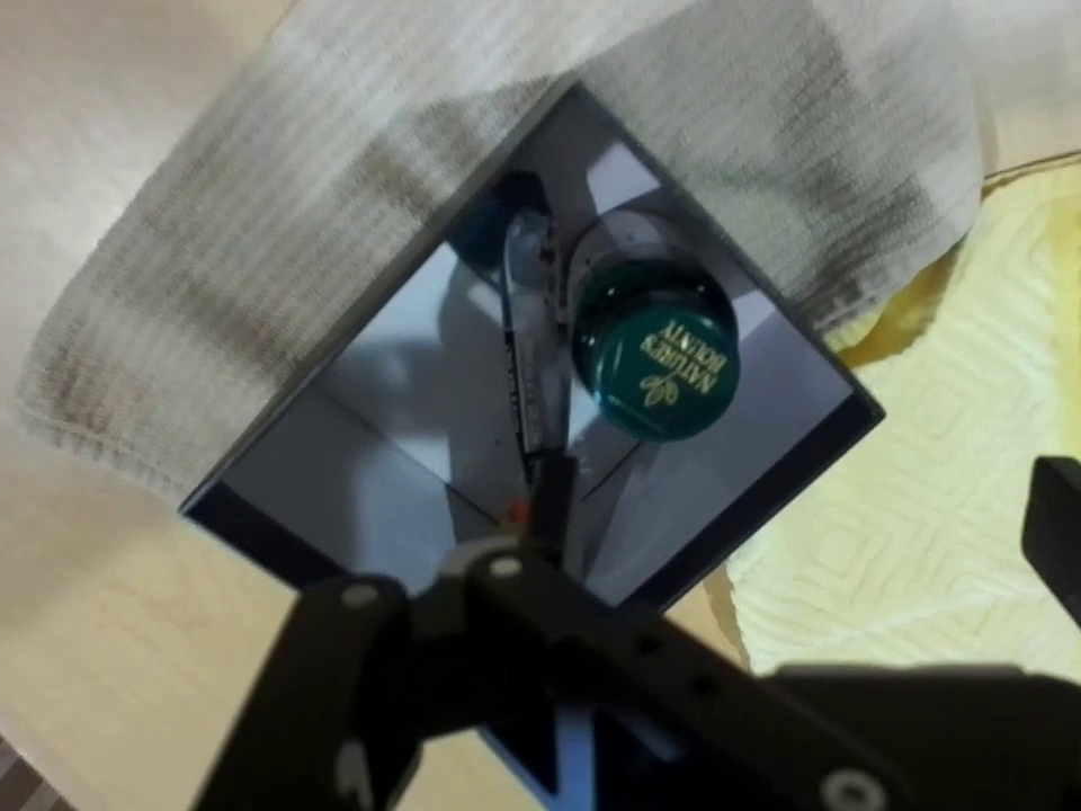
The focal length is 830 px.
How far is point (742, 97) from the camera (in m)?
0.29
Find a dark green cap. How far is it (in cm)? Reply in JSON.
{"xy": [661, 373], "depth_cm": 21.6}
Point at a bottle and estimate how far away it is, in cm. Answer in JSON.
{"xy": [651, 308], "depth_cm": 21.1}
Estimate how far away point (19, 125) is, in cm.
28.5
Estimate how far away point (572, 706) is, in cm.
9.5
